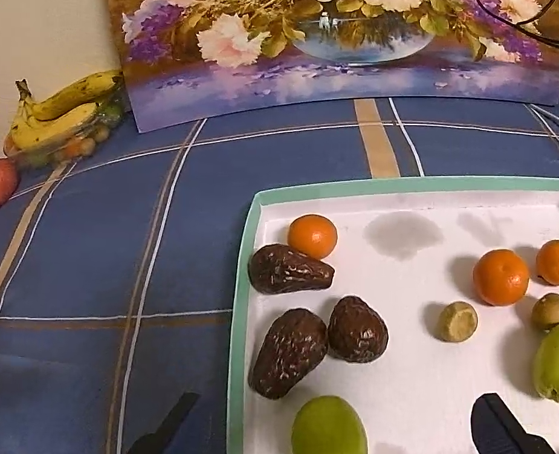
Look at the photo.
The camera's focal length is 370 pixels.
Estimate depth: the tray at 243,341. roughly 219 mm
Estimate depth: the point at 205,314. roughly 264 mm
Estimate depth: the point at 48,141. roughly 463 mm
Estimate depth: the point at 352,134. roughly 385 mm
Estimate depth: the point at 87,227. roughly 367 mm
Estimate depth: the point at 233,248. roughly 303 mm
